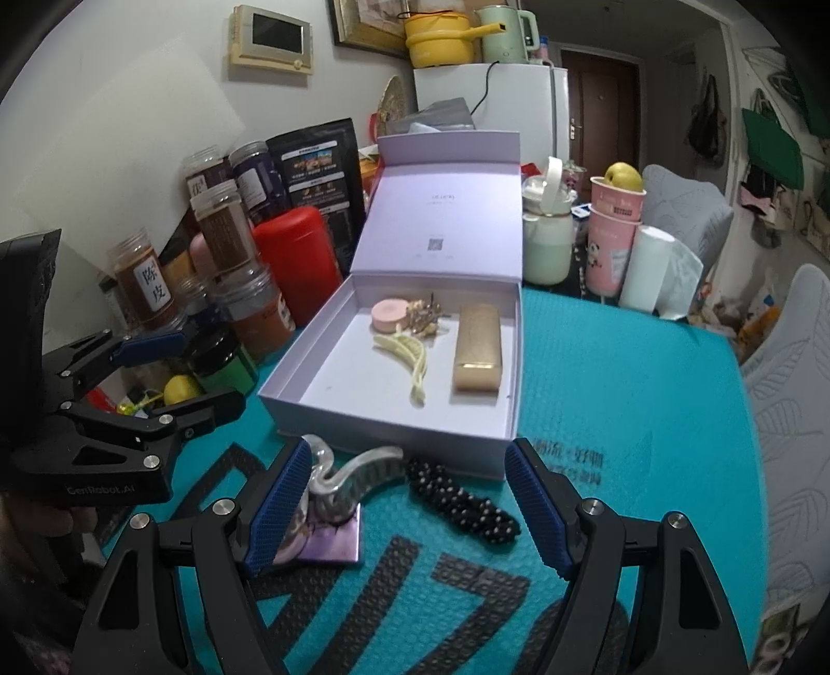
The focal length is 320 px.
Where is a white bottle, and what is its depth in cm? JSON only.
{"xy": [545, 244], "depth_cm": 40.2}
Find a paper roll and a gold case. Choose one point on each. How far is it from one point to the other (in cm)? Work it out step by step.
Paper roll: pixel (646, 270), depth ~ 34.2 cm
Gold case: pixel (478, 353), depth ~ 29.4 cm
Difference in the image plane ~ 28.9 cm
Depth difference = 34.2 - 29.4 = 4.8 cm
Total distance = sqrt(difference in the image plane**2 + depth difference**2) = sqrt(28.9**2 + 4.8**2) = 29.3 cm
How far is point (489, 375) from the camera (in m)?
0.288
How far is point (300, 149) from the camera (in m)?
0.386
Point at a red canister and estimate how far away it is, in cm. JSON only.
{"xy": [299, 260], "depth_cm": 37.1}
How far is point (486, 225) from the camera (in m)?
0.384
